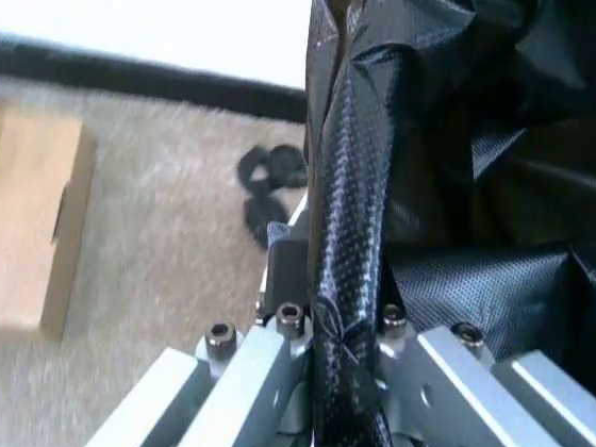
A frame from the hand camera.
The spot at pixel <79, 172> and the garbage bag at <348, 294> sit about 0.41 metres from each other.
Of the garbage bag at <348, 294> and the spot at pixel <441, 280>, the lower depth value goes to the garbage bag at <348, 294>.
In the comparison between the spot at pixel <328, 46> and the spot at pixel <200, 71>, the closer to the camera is the spot at pixel <328, 46>.
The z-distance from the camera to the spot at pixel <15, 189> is 0.34 metres.
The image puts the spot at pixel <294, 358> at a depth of 0.09 metres.
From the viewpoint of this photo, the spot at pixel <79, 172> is 0.39 metres away.
